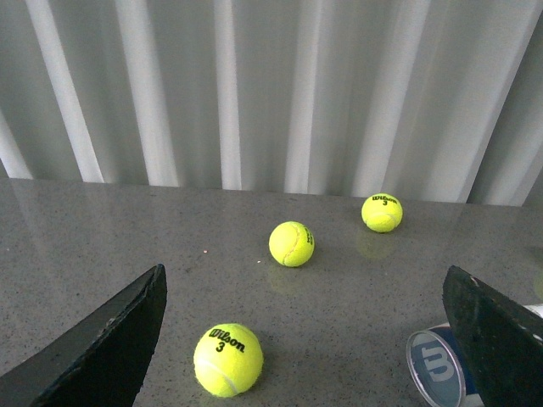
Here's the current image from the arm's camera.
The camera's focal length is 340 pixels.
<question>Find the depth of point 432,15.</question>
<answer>I'd say 52.8 cm.</answer>
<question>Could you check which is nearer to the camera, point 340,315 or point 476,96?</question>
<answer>Closer: point 340,315</answer>
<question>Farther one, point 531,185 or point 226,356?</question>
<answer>Point 531,185 is the farther one.</answer>
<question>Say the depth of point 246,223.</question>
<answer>60.4 cm.</answer>
